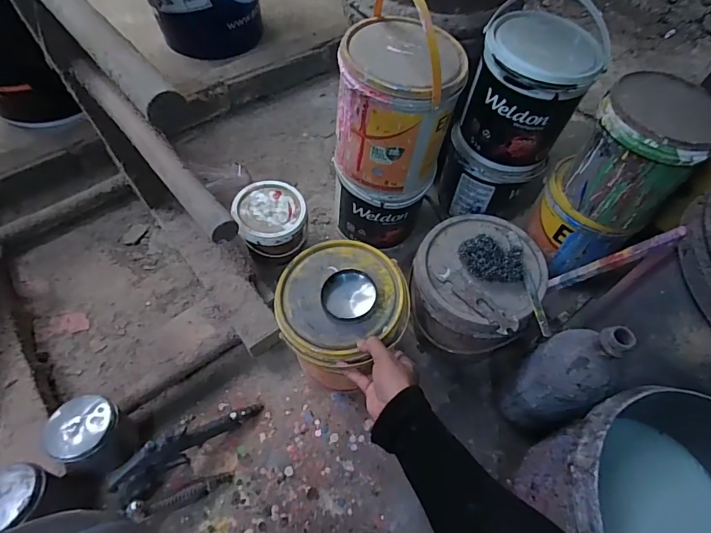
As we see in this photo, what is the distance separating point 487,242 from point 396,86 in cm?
24.2

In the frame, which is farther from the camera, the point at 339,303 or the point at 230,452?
the point at 230,452

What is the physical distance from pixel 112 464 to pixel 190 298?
0.300m

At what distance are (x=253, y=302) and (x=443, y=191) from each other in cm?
45.8

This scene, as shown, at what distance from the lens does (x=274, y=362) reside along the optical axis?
0.742m

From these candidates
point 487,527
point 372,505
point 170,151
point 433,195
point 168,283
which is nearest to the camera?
point 487,527

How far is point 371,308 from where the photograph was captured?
55.2 centimetres

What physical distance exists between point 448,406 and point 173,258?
1.937 ft

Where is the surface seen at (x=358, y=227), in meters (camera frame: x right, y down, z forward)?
(0.008, -0.077, 0.805)

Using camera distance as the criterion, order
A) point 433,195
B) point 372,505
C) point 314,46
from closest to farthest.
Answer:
point 372,505, point 433,195, point 314,46

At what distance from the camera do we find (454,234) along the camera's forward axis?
0.628 m

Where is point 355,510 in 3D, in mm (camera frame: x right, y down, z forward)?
(3, 362, 630)

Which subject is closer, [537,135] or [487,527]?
[487,527]

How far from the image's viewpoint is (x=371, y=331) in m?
0.550

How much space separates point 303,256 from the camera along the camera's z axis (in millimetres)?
614

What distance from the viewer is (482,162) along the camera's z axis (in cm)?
71.3

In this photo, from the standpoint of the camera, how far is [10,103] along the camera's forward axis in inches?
37.16

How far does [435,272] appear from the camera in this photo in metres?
0.594

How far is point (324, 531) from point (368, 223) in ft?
1.649

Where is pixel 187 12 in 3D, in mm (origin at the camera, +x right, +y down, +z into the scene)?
(-400, -611, 1009)

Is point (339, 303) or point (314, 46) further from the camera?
point (314, 46)

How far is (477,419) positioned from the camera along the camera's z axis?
0.687 meters

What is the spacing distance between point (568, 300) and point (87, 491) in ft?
2.888
